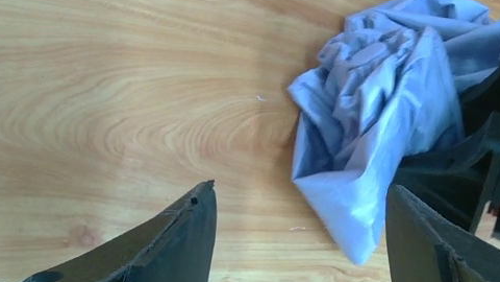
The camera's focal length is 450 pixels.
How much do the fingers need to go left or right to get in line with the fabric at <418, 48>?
right: 6.6 cm
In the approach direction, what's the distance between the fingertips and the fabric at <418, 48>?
12.3 cm
